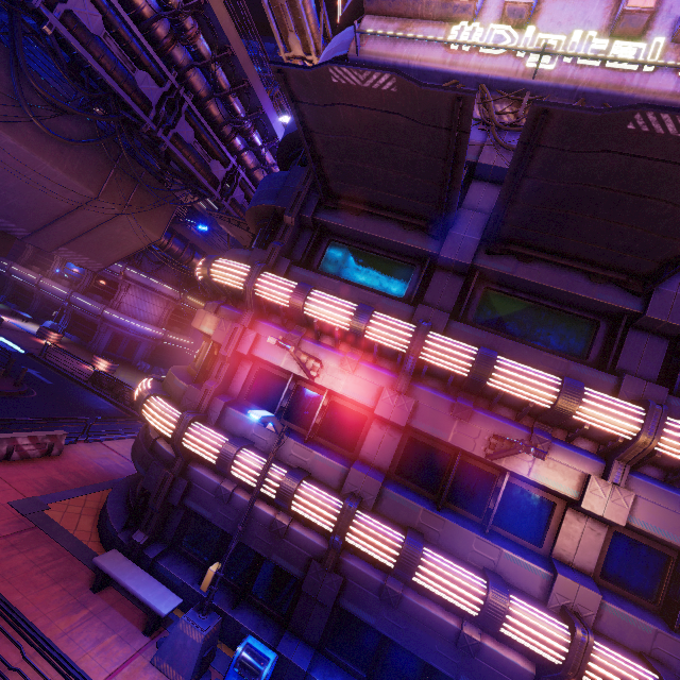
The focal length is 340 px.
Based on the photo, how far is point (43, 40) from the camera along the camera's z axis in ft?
36.7

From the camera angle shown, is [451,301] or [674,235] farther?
[451,301]

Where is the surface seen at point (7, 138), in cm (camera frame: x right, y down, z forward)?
(-1290, -782, 1321)

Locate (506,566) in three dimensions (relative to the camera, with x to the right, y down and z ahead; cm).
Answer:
(379, 517, 775)

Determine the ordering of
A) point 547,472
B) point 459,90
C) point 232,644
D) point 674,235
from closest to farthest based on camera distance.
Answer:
point 459,90
point 674,235
point 547,472
point 232,644

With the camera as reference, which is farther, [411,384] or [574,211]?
[411,384]

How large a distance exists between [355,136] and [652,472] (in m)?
10.2

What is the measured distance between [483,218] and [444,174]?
2.25m

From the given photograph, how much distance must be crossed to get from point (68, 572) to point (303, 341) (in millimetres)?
8586

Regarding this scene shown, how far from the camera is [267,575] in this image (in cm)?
955

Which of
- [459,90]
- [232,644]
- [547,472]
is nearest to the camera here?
[459,90]

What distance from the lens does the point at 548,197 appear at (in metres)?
7.15

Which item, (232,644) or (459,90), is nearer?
(459,90)

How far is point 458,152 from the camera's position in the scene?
276 inches

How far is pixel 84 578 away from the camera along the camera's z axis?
8.91 m

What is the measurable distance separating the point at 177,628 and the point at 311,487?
13.8ft

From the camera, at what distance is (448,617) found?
25.7ft

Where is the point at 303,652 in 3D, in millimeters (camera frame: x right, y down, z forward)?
(-914, 7801, 8477)

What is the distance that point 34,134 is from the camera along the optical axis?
13.9 metres

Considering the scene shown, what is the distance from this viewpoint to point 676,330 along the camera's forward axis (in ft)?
26.3

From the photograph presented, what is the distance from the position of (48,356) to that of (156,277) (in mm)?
11784

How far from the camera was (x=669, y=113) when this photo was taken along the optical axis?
4.68m

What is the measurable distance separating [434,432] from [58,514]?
11.8m
